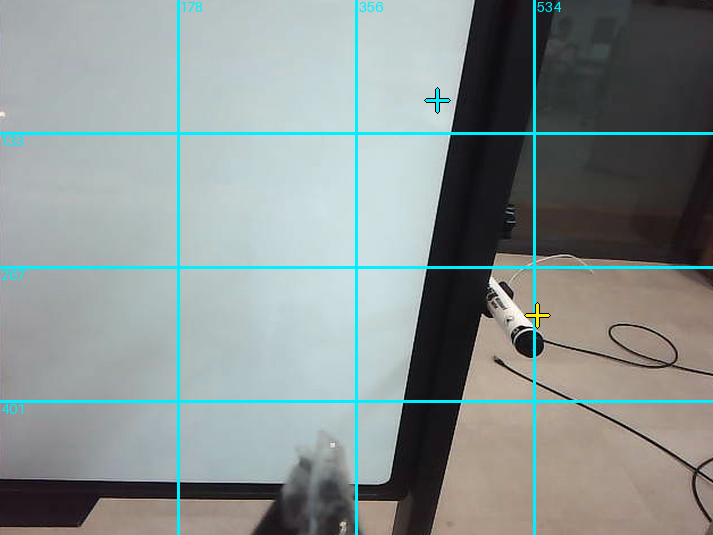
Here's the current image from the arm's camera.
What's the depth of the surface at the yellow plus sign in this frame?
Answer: 203.5 cm
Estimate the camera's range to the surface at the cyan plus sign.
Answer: 27.2 cm
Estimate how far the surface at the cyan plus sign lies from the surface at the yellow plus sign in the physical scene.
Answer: 190.7 cm
